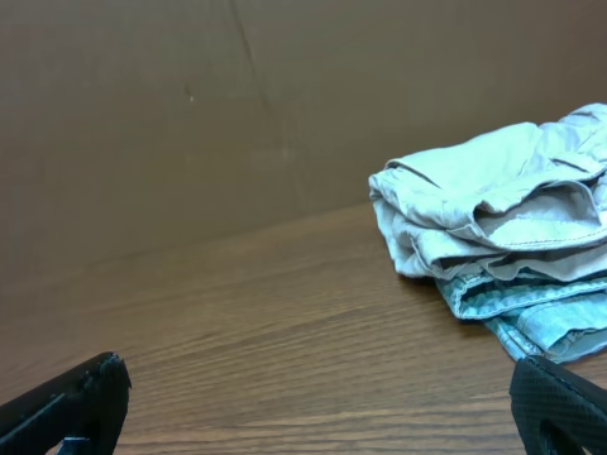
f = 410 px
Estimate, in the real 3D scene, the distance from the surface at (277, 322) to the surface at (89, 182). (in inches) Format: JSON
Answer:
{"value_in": 16.6}
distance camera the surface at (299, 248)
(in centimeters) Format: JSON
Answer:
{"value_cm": 56.1}
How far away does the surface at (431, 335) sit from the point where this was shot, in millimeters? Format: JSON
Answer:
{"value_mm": 346}
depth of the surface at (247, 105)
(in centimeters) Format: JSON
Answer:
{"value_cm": 56.9}
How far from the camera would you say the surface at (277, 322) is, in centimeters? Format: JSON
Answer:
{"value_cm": 42.7}
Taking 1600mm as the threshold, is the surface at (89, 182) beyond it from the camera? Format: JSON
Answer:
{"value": false}
